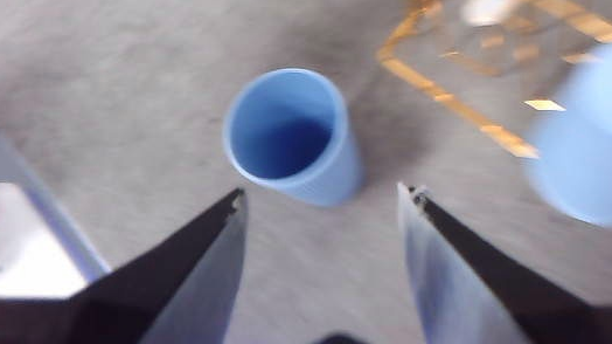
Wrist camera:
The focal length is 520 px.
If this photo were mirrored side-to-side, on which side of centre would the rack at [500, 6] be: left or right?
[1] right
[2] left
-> 2
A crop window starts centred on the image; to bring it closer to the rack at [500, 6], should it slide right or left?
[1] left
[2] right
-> 2
